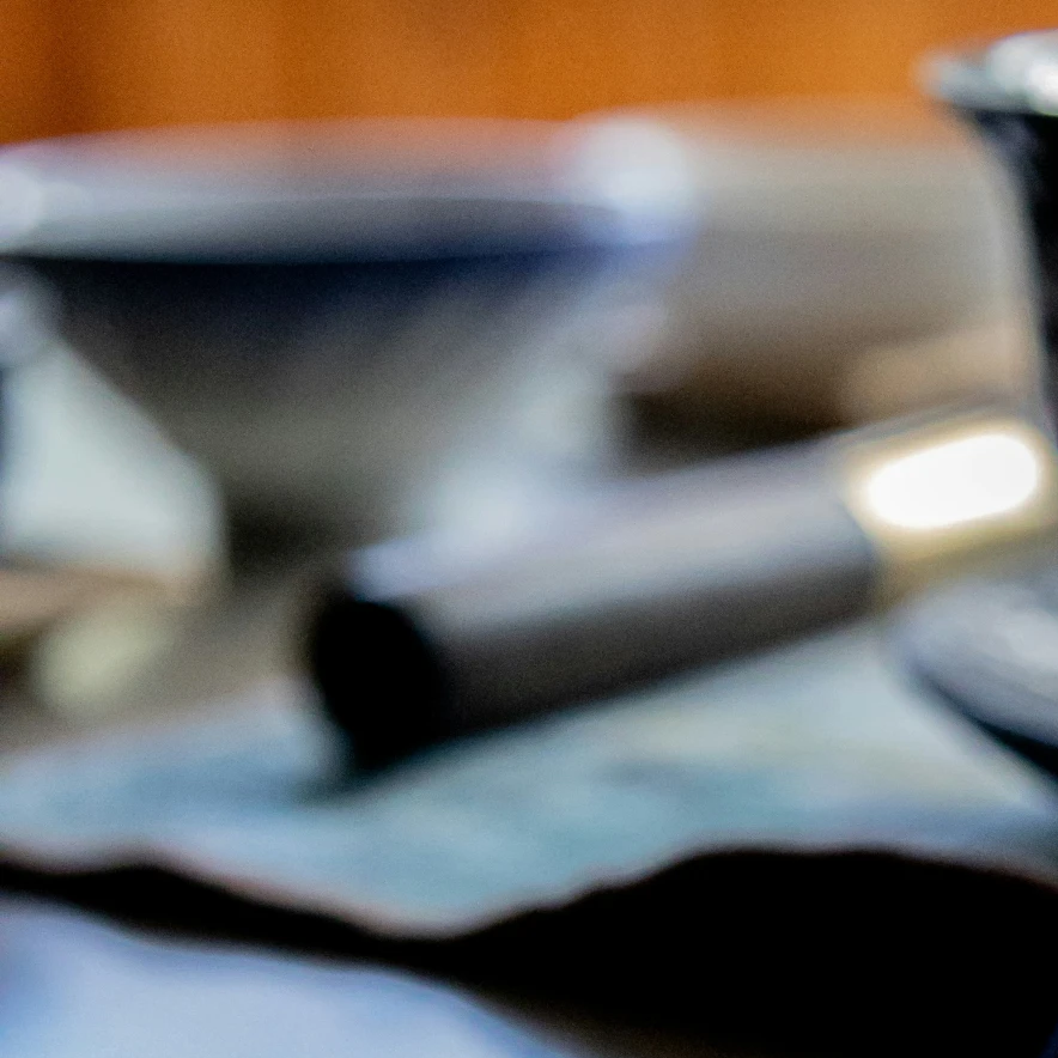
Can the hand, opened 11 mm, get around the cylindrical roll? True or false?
false
